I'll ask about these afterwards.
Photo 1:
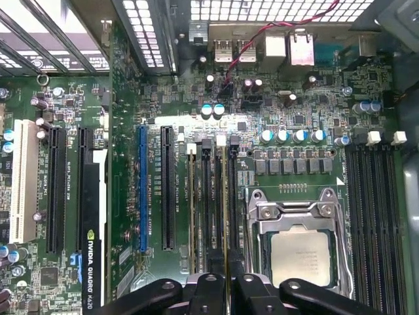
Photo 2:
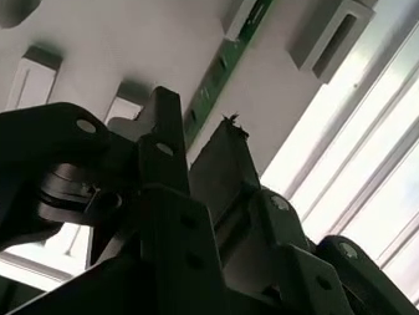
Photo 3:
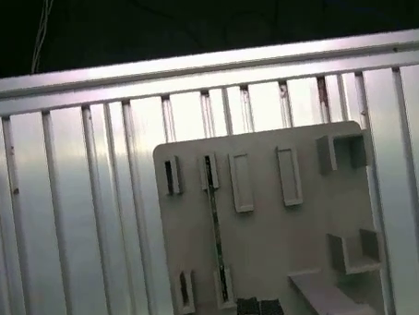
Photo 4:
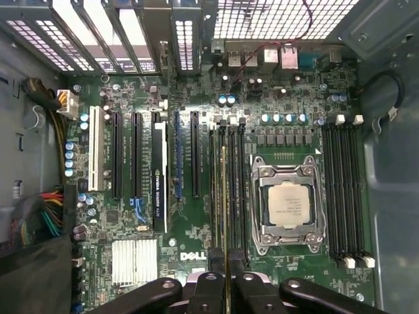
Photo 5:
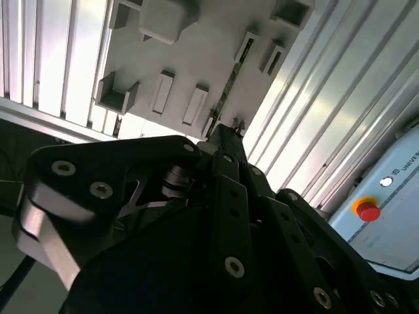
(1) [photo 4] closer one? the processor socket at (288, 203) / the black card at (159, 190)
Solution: The black card is the nearer one.
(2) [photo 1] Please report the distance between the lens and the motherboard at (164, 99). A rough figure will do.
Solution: About 20 centimeters from the camera.
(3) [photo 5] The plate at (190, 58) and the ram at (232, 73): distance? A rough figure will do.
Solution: 6 centimeters or so.
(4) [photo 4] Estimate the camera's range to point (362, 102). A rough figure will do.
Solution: It's 29 centimeters away.
